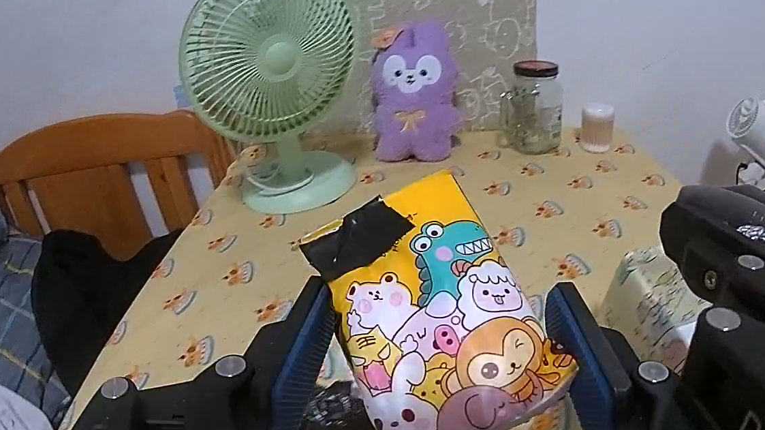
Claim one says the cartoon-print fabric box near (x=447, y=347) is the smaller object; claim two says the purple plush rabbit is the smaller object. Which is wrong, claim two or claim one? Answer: Claim two
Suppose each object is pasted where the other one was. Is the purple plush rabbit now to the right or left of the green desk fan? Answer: Left
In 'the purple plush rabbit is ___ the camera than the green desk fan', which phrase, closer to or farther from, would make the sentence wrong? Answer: Closer to
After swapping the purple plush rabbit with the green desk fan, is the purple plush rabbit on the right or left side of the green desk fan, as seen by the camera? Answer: Left
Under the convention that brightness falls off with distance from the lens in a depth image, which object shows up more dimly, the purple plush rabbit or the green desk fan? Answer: The purple plush rabbit
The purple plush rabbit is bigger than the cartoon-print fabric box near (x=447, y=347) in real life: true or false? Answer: True
